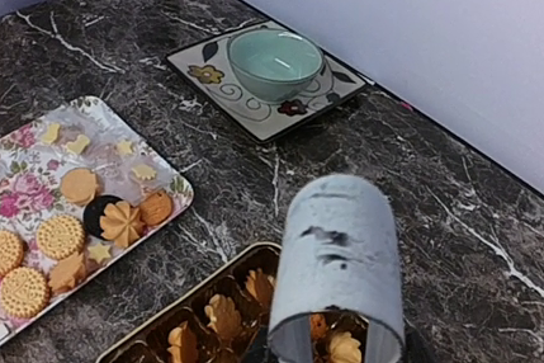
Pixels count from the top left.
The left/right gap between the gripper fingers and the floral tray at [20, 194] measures 321 millimetres left.
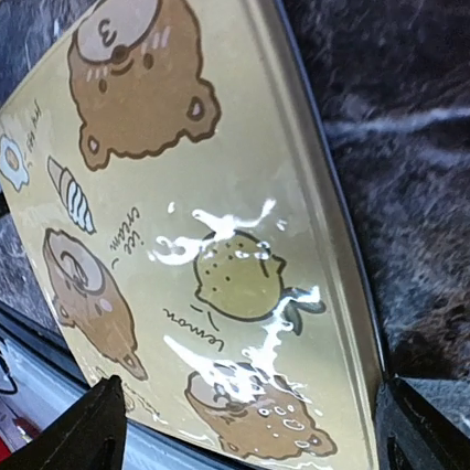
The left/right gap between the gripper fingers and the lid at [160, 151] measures 26 millimetres left.
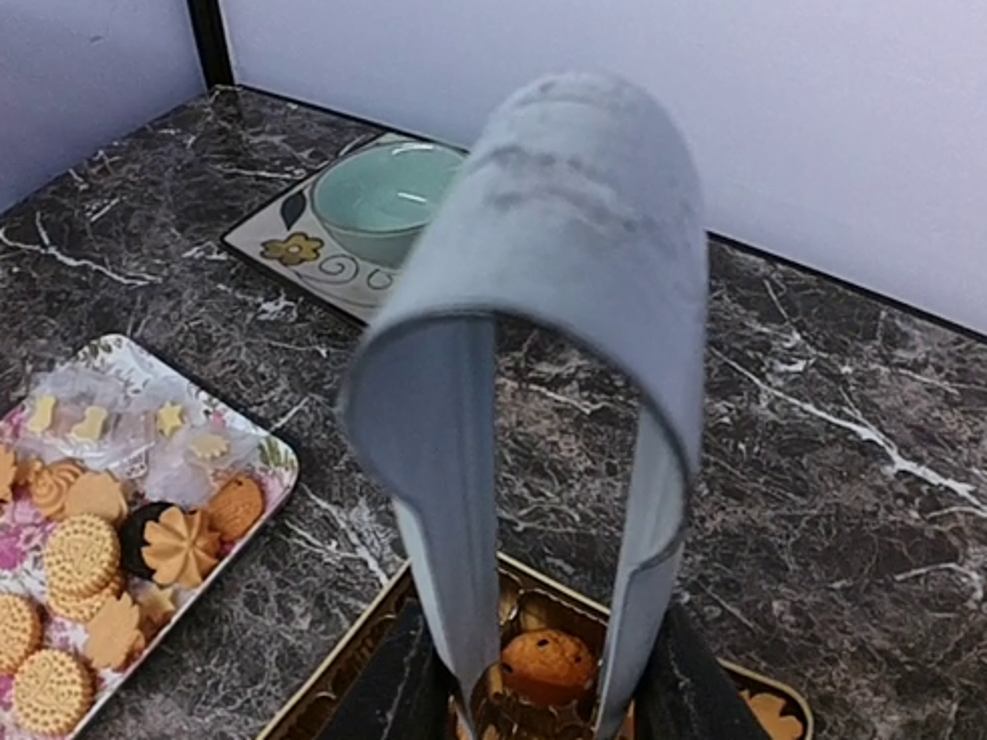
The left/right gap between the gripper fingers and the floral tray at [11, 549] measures 312 millimetres left.
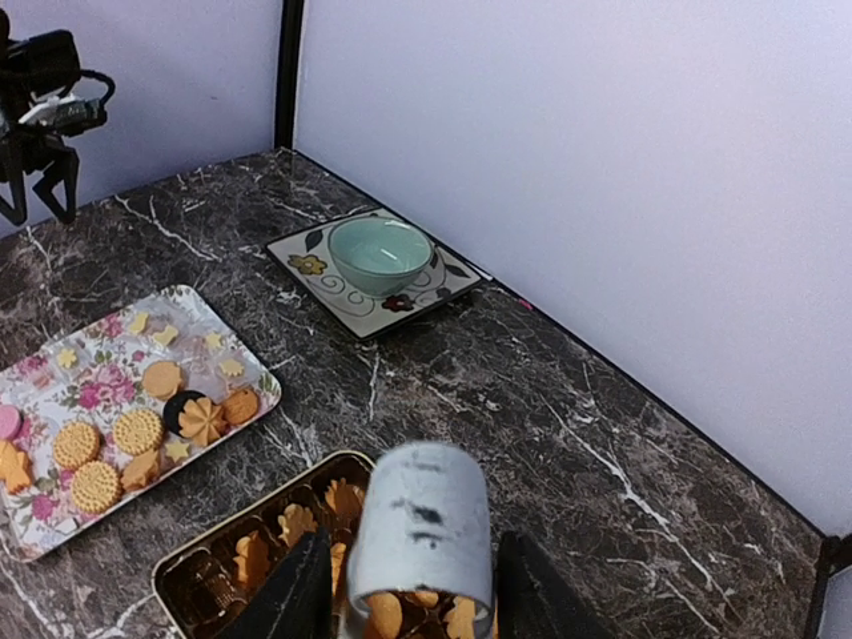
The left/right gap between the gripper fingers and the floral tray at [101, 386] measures 307 millimetres left.
